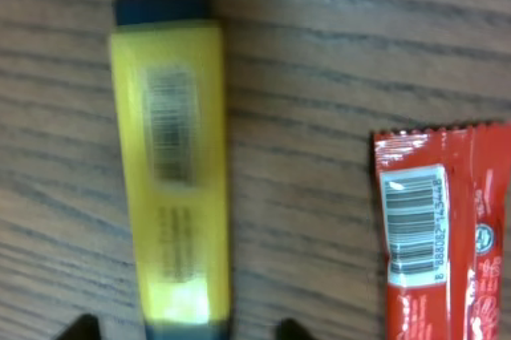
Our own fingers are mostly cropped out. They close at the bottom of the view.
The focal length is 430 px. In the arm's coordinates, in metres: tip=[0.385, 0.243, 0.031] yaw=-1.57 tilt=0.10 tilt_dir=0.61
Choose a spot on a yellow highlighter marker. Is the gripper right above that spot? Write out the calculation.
Yellow highlighter marker: pixel (167, 37)
Going straight down, the gripper lands at: (195, 303)
Error right in the picture ≈ -0.005 m
Error up in the picture ≈ 0.062 m
Picture right, in the arm's axes = (cos(yaw), sin(yaw)) = (cos(-1.57), sin(-1.57)) = (0.001, -1.000)
Picture up, in the arm's axes = (-sin(yaw), cos(yaw)) = (1.000, 0.001)
Move = error right × picture right + error up × picture up = -0.005 × (0.001, -1.000) + 0.062 × (1.000, 0.001) = (0.062, 0.005) m
Goal = tip + move = (0.385, 0.243) + (0.062, 0.005) = (0.447, 0.248) m
Distance to move = √(0.062² + 0.005²) = 0.062 m
Lined up (within 0.02 m)? 0.062 ≥ 0.02, so no
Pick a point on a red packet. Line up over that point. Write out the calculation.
Red packet: pixel (433, 164)
Going straight down, the gripper lands at: (195, 303)
Error right in the picture ≈ 0.059 m
Error up in the picture ≈ 0.032 m
Picture right, in the arm's axes = (cos(yaw), sin(yaw)) = (cos(-1.57), sin(-1.57)) = (0.001, -1.000)
Picture up, in the arm's axes = (-sin(yaw), cos(yaw)) = (1.000, 0.001)
Move = error right × picture right + error up × picture up = 0.059 × (0.001, -1.000) + 0.032 × (1.000, 0.001) = (0.032, -0.059) m
Goal = tip + move = (0.385, 0.243) + (0.032, -0.059) = (0.417, 0.184) m
Distance to move = √(0.032² + (-0.059)²) = 0.067 m
Lined up before the move (within 0.02 m)? 0.067 ≥ 0.02, so no
